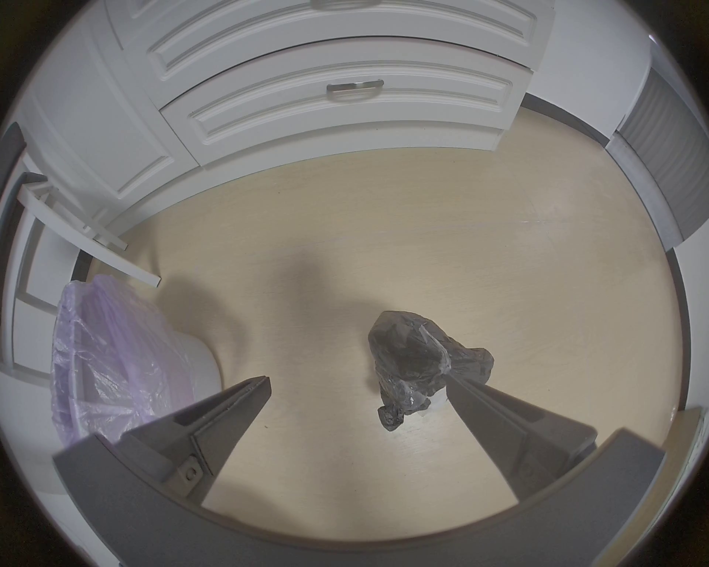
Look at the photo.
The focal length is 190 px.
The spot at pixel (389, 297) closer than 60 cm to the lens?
Yes.

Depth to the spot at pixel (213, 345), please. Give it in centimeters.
Close to 29.1 cm.

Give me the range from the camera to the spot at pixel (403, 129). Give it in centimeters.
It's about 36.5 cm away.

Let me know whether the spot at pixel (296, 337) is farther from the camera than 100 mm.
Yes.

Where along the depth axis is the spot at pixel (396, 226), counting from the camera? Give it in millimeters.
I'd estimate 337 mm.

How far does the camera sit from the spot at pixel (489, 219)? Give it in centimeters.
The depth is 32.9 cm.

